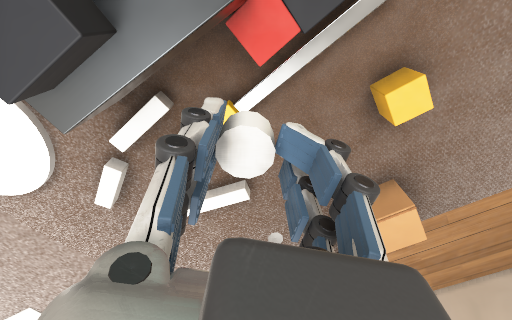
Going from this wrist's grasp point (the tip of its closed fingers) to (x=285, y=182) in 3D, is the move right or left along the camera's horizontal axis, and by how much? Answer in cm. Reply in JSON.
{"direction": "right", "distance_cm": 2.0}

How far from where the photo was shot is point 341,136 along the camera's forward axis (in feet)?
1.276

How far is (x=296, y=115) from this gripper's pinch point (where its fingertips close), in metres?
0.239

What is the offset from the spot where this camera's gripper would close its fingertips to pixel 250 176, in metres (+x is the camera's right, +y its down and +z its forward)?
(-0.003, 0.013, 0.000)

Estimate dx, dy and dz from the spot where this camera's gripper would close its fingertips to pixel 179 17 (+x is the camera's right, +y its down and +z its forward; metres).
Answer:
(-0.063, -0.115, 0.052)

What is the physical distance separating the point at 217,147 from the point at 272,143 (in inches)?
1.26

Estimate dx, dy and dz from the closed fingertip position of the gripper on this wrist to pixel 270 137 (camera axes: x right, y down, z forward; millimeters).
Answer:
(9, -10, -11)

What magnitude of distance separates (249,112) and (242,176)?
0.041 metres

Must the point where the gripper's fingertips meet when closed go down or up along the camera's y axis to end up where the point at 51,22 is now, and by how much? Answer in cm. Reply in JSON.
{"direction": "up", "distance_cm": 8.8}

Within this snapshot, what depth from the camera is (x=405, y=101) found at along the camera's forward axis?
0.309 meters

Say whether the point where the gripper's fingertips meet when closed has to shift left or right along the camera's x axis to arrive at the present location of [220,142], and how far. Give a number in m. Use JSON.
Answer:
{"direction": "left", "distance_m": 0.020}

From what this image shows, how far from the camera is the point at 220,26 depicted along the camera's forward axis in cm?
31.0

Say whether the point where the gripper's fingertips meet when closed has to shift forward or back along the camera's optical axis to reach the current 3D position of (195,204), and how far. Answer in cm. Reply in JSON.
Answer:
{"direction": "back", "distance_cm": 3.4}

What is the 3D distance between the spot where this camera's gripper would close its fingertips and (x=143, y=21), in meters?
0.156

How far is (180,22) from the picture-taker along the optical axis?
20.3 cm

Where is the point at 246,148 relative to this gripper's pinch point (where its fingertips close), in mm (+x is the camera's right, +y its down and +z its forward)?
(-5, -4, -13)

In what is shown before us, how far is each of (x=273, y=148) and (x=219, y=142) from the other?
0.103 ft

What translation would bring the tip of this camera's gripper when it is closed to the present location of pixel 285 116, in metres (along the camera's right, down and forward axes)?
(0.046, -0.064, 0.222)

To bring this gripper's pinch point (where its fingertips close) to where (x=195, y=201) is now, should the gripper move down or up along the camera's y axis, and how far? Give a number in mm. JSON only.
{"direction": "down", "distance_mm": 22}

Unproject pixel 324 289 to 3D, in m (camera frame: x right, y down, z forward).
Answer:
(0.008, 0.016, 0.029)
